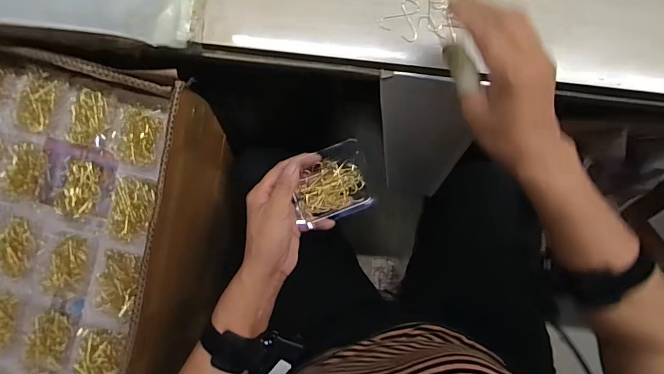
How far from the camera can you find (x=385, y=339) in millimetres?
428

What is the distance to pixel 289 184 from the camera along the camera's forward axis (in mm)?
395

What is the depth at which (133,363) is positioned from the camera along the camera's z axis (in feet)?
1.299

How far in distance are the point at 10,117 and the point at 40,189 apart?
0.092 metres

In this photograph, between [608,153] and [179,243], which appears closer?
[179,243]

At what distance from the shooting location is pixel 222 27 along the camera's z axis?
0.388 metres

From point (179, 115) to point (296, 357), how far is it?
27.9 cm

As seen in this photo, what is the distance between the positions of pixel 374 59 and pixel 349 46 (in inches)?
1.09

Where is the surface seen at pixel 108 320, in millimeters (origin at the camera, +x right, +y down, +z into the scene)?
(-240, 144, 420)

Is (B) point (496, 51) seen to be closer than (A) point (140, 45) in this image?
Yes

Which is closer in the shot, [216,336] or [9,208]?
[216,336]

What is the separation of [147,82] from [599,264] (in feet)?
1.472

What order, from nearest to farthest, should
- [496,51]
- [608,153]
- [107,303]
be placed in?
[496,51]
[107,303]
[608,153]

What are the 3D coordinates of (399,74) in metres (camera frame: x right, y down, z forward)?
(0.068, -0.112, 0.391)

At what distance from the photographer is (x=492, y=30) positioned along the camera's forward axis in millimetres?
284

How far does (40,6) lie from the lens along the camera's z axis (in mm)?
396

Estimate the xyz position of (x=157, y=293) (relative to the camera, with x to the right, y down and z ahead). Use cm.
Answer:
(-18.9, 11.4, 42.1)

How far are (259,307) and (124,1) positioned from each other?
1.097ft

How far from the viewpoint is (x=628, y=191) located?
788mm

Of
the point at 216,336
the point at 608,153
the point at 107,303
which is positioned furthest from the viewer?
the point at 608,153

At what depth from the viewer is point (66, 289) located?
1.416 feet

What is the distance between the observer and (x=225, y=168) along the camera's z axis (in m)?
0.561

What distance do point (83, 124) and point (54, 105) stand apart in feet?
0.158
